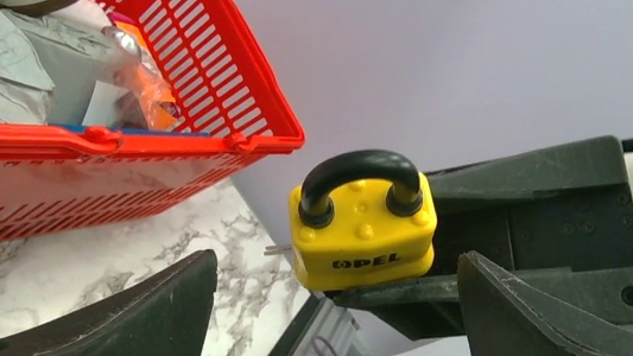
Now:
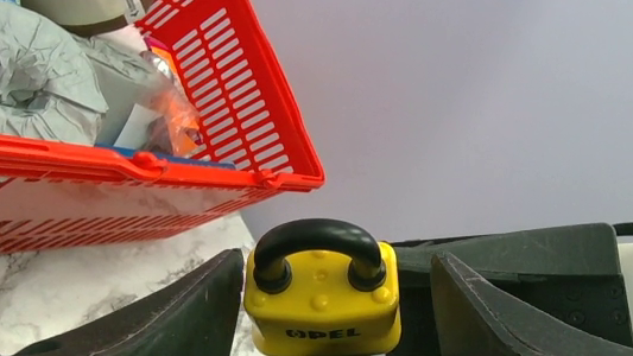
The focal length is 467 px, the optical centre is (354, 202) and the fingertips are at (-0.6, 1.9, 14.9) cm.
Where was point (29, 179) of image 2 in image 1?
out of view
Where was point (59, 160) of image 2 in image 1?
[0, 141]
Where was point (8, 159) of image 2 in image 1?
out of view
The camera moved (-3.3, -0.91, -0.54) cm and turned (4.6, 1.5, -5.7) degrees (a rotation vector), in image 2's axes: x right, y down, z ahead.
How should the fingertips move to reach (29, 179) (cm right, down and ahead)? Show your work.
Same point in image 1: out of view, so can't triangulate
Estimated depth ≈ 28.1 cm
Right of the camera ≈ -19.9 cm
Down from the camera ≈ -1.4 cm
From the fingertips = (right, down, depth) - fingertips = (-19.9, -1.4, 28.1) - (-0.6, 1.9, 14.9) = (-19.3, -3.3, 13.2) cm
If I closed now, would that point be between the fingertips? no
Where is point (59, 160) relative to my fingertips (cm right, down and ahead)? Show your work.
Same point in image 1: (0, 141)
Lens distortion: small
Corrected for the turn = (0, 141) rotated by (-4.6, -1.5, 5.7) degrees = (-10, 142)
Parallax in x = -10 - 59 = -69 px
Pixels from centre = -10 - 354 = -364 px
Depth = (focal length × move right - pixels from centre × move ahead) / parallax = (467 × (-3.3) - (-364) × (-0.54)) / (-69) = (-1541.1 - 196.56) / (-69) = -1737.66 / (-69) = 25.2 cm
Right of the camera ≈ -16.1 cm
Down from the camera ≈ -2.3 cm
From the fingertips = (right, down, depth) - fingertips = (-16.1, -2.3, 25.2) - (-0.6, 1.9, 14.9) = (-15.5, -4.2, 10.3) cm
If I closed now, would that point be between the fingertips? no
